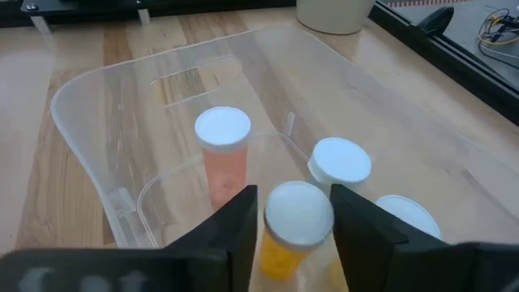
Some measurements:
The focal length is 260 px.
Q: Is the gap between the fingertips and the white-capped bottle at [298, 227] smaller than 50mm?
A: yep
